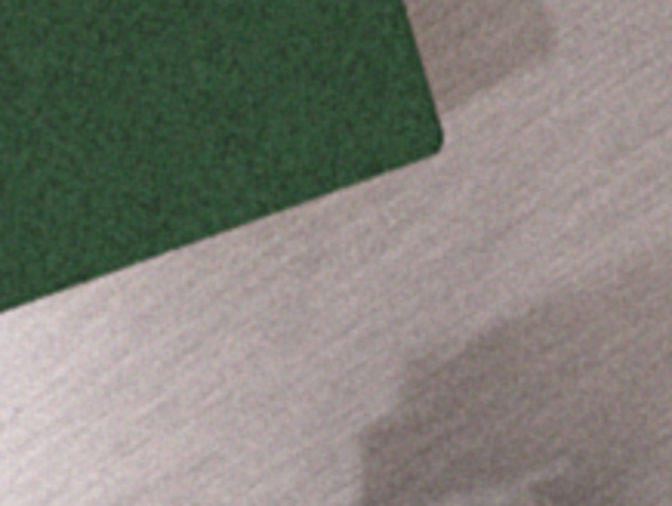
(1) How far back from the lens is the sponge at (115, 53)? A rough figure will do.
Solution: 163 millimetres
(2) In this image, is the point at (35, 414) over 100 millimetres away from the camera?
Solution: Yes
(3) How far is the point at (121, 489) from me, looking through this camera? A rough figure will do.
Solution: 216 millimetres
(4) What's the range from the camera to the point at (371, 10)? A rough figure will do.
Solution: 166 millimetres
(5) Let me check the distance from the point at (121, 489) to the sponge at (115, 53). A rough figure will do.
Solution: 102 millimetres
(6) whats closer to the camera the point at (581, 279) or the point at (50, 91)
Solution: The point at (50, 91)
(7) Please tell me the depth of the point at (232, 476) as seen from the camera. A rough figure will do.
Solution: 219 millimetres
